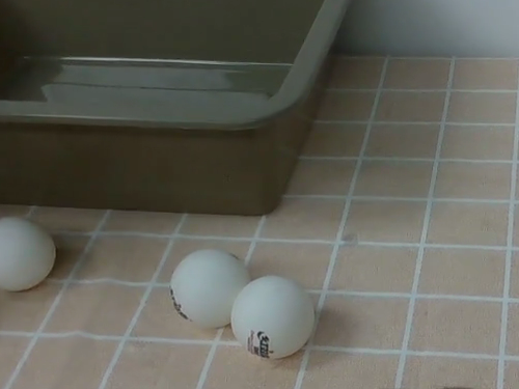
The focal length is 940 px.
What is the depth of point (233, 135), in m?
0.49
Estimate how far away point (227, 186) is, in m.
0.53
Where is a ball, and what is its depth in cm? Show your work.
Pixel: (273, 316)
Edges: (244, 346), (302, 287)
Apparent size = √((302 − 244)² + (346 − 287)²) = 83 px
Physical size ≈ 3.9 cm
Depth = focal length × physical size / apparent size = 940 × 3.9 / 83 = 44.2 cm
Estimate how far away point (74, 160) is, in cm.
52.6
